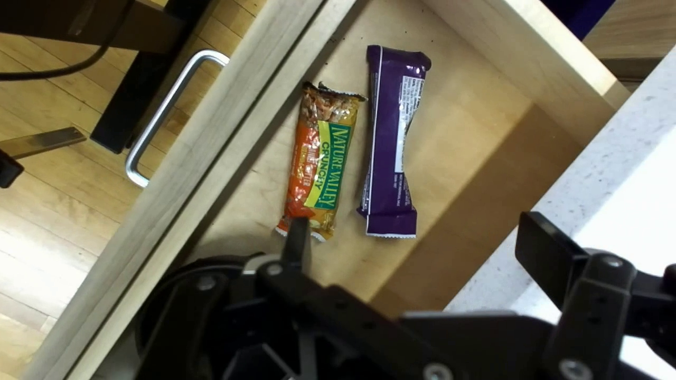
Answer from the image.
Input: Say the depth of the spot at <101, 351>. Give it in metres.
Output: 0.24 metres
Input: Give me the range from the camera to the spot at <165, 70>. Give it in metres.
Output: 0.87 metres
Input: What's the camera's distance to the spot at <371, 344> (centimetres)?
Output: 8 centimetres
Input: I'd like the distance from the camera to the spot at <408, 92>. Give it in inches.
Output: 11 inches
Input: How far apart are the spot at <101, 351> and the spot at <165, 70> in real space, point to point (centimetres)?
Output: 77 centimetres
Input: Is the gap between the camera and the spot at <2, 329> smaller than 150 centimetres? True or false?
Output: true
